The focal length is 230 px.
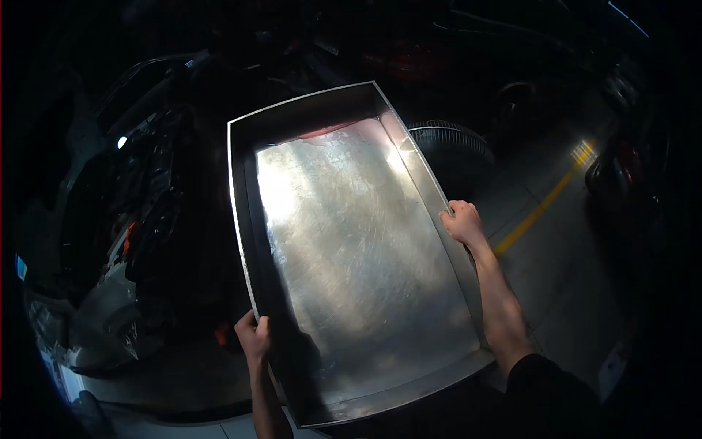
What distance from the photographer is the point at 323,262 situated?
1.725 feet

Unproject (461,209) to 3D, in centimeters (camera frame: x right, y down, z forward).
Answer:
(20.3, -1.2, 41.5)

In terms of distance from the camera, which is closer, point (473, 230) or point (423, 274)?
point (473, 230)

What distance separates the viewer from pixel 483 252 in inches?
14.39

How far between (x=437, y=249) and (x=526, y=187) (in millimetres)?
1643

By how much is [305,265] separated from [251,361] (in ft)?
0.86

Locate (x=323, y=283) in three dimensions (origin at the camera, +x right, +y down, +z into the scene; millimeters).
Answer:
(-84, 158, 508)

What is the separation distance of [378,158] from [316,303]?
1.367 ft

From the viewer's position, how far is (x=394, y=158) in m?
0.62

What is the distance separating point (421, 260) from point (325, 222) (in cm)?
25.0

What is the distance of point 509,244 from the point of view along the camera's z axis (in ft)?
4.63

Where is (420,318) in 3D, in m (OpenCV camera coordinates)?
(0.140, 0.238, 0.468)

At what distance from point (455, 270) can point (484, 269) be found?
13.1 cm

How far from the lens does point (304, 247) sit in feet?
1.77

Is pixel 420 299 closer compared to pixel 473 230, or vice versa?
pixel 473 230

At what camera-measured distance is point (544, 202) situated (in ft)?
5.17

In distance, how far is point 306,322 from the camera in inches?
18.62

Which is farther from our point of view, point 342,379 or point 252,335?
point 342,379

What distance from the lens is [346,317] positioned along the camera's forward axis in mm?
477

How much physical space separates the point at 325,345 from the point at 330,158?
48.8 cm

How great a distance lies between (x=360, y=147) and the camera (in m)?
0.63
